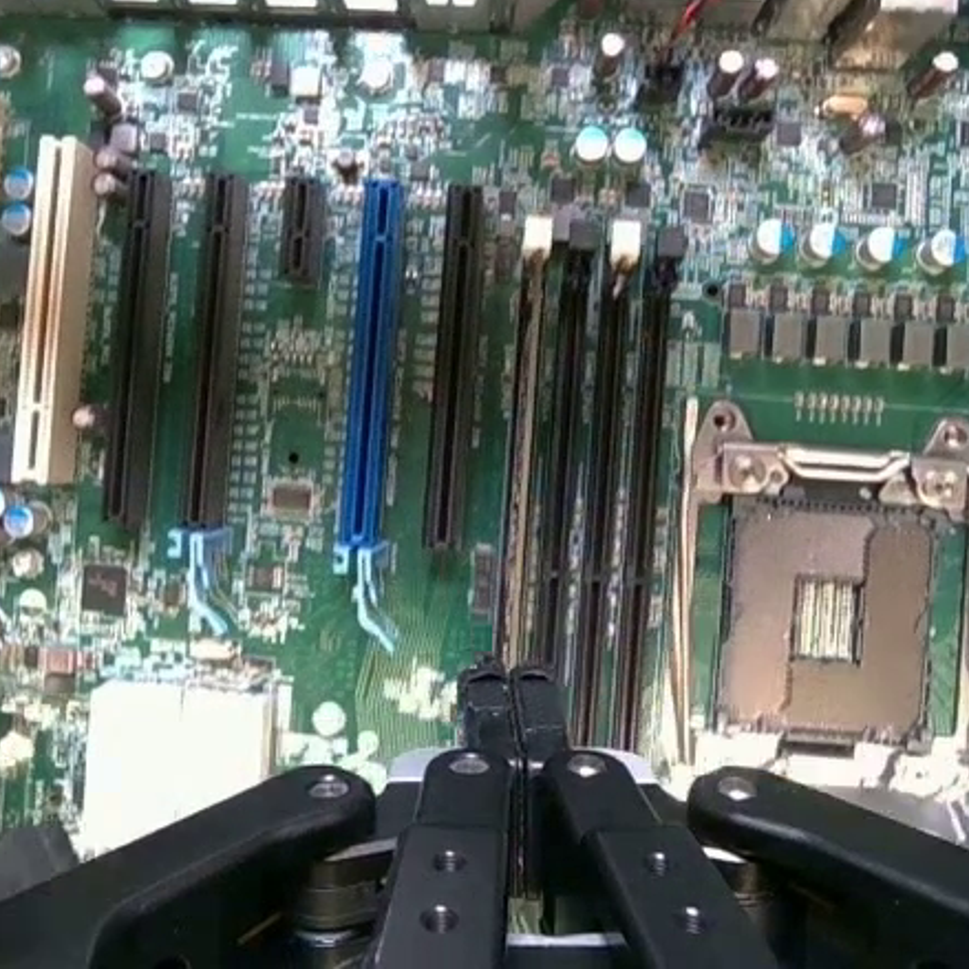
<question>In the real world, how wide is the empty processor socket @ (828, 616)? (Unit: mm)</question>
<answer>About 48 mm across.</answer>
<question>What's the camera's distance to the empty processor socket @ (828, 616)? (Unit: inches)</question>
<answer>About 8.3 in.</answer>
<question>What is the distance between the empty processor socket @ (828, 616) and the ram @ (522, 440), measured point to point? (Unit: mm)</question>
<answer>I'd say 87 mm.</answer>
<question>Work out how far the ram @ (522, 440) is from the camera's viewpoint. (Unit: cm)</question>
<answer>Roughly 21.7 cm.</answer>
